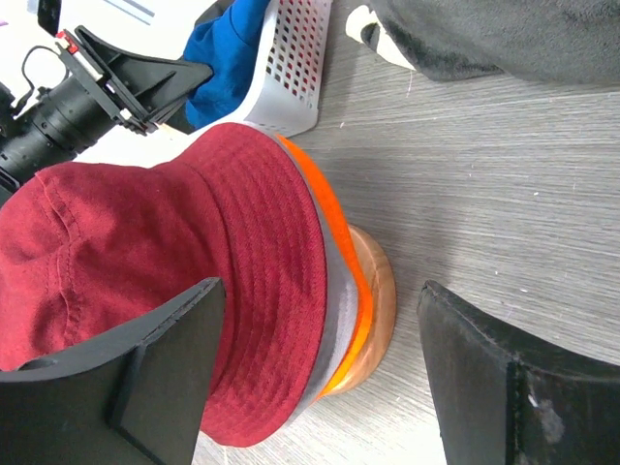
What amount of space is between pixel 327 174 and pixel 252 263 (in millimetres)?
217

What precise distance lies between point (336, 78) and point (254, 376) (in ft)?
1.098

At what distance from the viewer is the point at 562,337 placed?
24.0 cm

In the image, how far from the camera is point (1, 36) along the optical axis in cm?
68.5

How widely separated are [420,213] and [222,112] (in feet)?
0.721

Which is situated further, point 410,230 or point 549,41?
point 410,230

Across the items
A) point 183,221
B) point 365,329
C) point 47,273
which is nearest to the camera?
point 47,273

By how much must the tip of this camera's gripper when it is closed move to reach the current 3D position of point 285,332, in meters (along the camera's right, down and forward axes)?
(-0.017, 0.037, 0.087)

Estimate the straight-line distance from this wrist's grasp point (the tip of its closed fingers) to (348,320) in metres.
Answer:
0.104

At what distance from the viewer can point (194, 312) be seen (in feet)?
0.384

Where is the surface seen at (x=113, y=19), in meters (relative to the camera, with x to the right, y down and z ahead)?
(-0.360, -0.391, 0.782)

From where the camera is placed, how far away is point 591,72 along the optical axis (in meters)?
0.222

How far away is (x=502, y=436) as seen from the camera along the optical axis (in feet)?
0.251

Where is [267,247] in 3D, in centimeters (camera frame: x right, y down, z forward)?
(-2.3, 0.8, 23.4)

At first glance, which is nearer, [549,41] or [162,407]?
[162,407]

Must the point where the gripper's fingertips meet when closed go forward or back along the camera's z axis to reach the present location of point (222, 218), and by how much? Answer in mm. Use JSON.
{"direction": "forward", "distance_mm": 86}

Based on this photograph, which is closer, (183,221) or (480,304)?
(183,221)

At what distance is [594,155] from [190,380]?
26.1 centimetres

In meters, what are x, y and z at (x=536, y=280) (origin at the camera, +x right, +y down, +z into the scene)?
(0.143, 0.030, 0.258)

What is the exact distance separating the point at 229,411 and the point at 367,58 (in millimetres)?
348

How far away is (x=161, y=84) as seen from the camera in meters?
0.409

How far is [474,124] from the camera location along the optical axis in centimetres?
31.5

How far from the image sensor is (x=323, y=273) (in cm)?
23.4

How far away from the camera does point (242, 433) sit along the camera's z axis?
10.22 inches

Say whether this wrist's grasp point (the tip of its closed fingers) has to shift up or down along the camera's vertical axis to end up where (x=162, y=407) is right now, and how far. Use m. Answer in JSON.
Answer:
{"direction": "down", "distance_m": 0.020}

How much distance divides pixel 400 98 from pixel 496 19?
16.1 cm

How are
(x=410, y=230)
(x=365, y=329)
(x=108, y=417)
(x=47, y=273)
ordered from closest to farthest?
(x=108, y=417) → (x=47, y=273) → (x=365, y=329) → (x=410, y=230)
